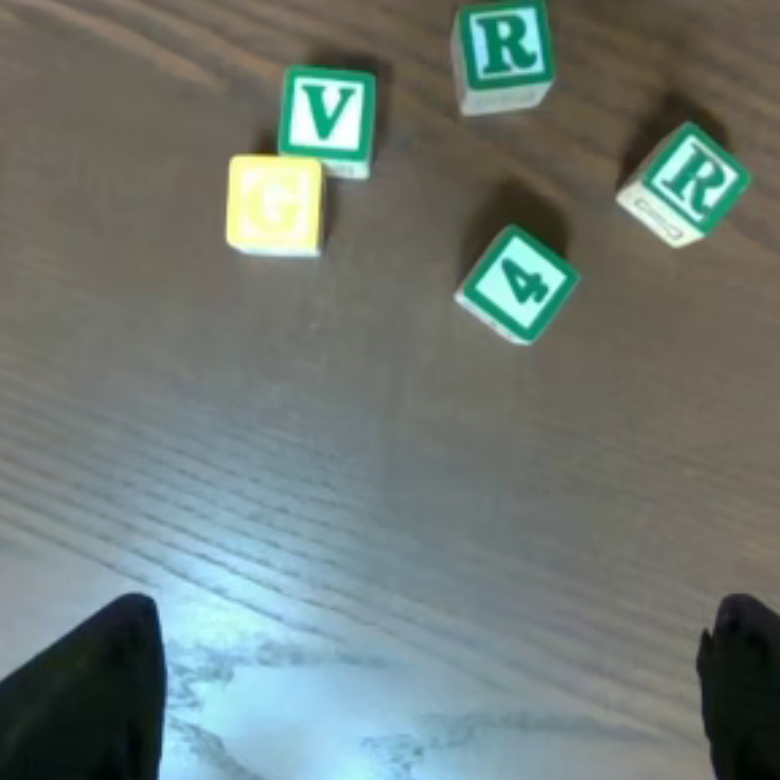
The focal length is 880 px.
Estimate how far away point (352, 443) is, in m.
0.322
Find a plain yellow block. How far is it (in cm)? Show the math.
Position in the image: (273, 182)
Endpoints: (275, 157), (275, 255)
Apparent size = 255 − 157 = 98 px
Physical size ≈ 3.2 cm
Depth = focal length × physical size ÷ apparent size = 880 × 3.2 ÷ 98 = 28.7 cm
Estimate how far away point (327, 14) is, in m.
0.323
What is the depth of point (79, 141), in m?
0.318
